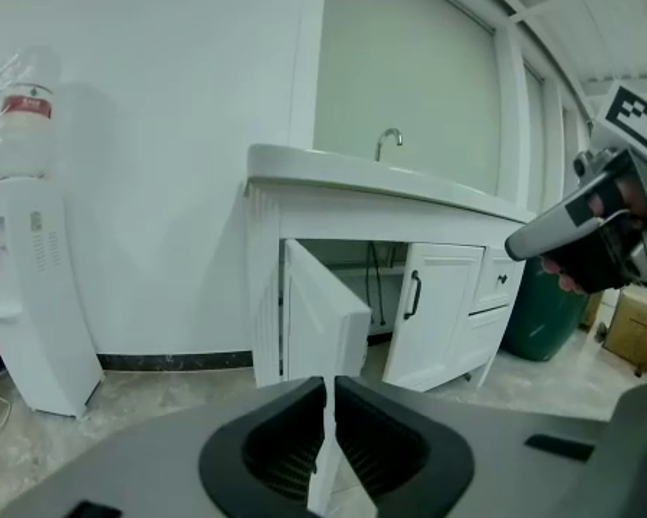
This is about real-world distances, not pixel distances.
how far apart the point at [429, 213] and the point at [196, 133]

~80.3 cm.

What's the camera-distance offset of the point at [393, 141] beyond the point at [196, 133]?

~38.8 cm.

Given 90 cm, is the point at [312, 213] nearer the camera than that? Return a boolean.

True

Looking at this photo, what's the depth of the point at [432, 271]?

~50.7 cm.

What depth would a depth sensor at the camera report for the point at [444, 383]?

~85.2 cm.

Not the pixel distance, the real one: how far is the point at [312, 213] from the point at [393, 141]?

~95.2 cm.

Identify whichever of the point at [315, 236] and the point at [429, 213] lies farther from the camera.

The point at [429, 213].

